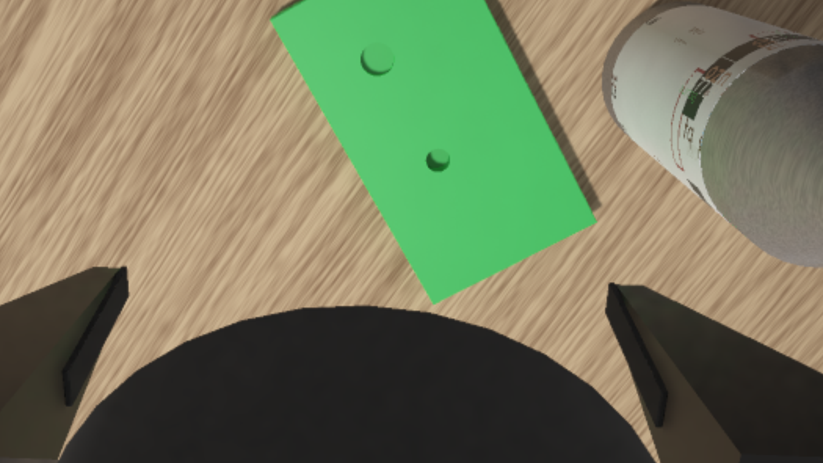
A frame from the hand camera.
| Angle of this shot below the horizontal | 70 deg |
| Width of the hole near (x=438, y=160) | 1.0 centimeters |
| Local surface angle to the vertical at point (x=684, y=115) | 0 deg |
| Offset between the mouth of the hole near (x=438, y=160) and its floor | 0.6 centimeters |
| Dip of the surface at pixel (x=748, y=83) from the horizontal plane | 90 deg |
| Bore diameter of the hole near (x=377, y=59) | 1.4 centimeters |
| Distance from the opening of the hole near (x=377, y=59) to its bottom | 0.4 centimeters |
